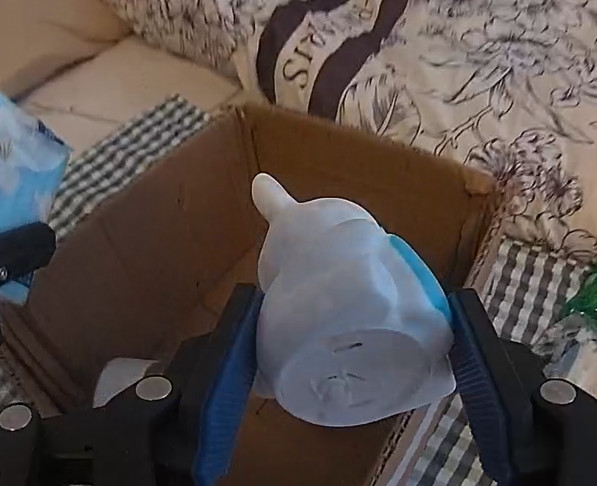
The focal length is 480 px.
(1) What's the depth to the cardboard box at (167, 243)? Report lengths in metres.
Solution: approx. 0.369 metres
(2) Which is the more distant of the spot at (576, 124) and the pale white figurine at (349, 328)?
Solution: the spot at (576, 124)
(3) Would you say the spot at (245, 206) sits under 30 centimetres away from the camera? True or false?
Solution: false
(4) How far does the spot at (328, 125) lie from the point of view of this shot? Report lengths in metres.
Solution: approx. 0.341 metres
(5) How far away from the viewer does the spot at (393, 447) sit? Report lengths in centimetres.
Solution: approx. 19.0 centimetres
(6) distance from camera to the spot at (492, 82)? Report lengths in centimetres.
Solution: approx. 47.5 centimetres
